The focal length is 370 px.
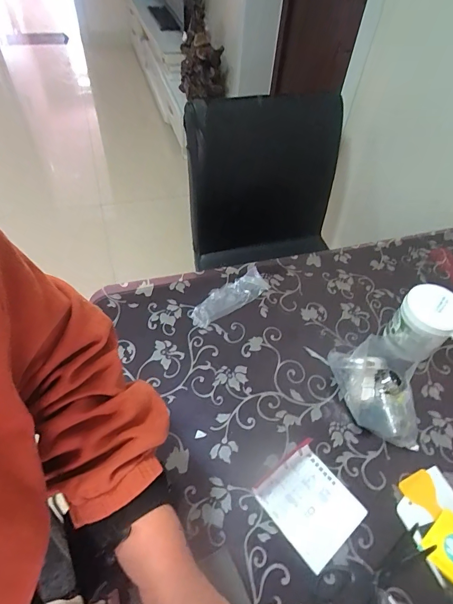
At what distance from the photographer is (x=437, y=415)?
542 mm

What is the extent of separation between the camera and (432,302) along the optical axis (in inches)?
21.24

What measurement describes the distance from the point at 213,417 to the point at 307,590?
0.718 ft

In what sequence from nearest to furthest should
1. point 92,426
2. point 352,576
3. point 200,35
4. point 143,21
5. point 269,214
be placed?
point 92,426 → point 352,576 → point 269,214 → point 200,35 → point 143,21

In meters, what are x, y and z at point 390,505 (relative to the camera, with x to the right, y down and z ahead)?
(0.206, 0.256, 0.467)

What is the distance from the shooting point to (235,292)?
657 millimetres

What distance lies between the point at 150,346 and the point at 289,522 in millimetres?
307

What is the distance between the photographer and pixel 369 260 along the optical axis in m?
0.741

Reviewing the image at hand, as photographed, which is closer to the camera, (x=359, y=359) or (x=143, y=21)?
(x=359, y=359)

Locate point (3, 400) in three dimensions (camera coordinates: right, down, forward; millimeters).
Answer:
(-129, 57, 215)

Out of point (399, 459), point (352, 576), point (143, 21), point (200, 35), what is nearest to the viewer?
point (352, 576)

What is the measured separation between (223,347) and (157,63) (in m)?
2.235

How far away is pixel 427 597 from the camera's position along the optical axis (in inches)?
16.03

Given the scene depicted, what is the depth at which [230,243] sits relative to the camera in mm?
1204

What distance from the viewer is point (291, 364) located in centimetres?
57.8

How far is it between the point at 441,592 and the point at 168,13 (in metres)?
2.695

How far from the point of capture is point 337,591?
1.341 feet

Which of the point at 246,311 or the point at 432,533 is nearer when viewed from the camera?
the point at 432,533

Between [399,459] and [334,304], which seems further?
[334,304]

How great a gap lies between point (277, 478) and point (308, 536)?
0.229ft

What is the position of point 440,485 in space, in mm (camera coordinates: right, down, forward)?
(279, 239, 483)

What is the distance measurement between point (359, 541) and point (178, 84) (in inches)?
87.69

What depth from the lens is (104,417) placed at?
300 millimetres
